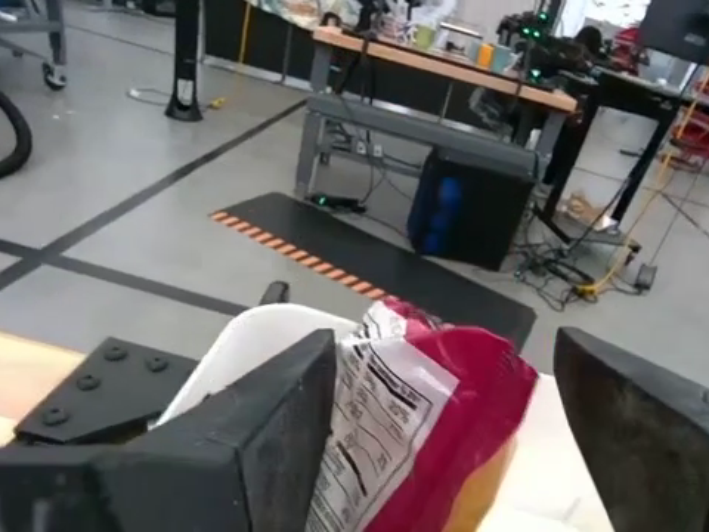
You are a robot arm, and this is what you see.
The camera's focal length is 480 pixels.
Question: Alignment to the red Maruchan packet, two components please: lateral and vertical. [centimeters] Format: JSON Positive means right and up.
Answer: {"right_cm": -0.1, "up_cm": -0.9}

